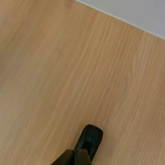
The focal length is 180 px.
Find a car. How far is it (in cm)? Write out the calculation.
Location: (91, 139)
Endpoints: (79, 137), (98, 146)
Apparent span = sqrt((98 - 79)^2 + (146 - 137)^2) = 21 px
Actual span ≈ 3.4 cm
Depth = focal length * actual span / apparent span = 180 * 3.4 / 21 = 29.1 cm
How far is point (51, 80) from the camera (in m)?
0.334
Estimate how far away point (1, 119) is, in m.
0.291
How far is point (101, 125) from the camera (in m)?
0.324
